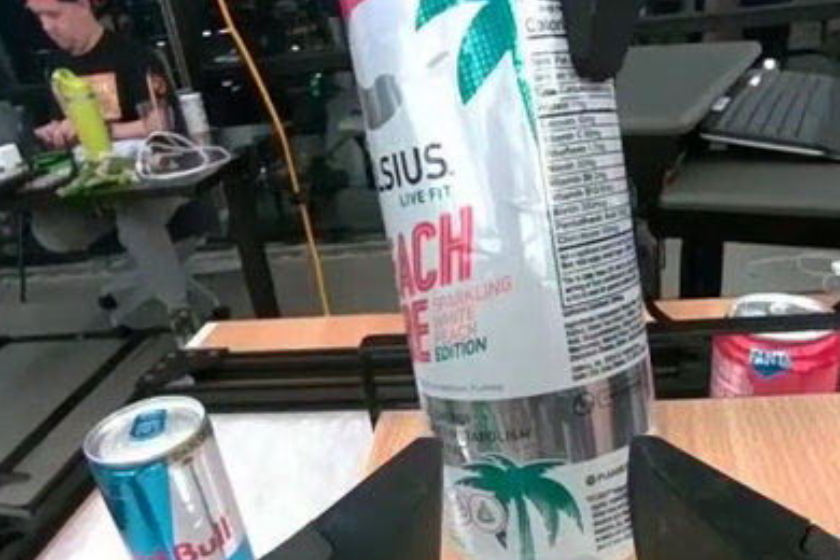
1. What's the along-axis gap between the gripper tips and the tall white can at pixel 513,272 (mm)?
41
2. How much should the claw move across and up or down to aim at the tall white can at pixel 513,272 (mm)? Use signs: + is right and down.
-1, -20
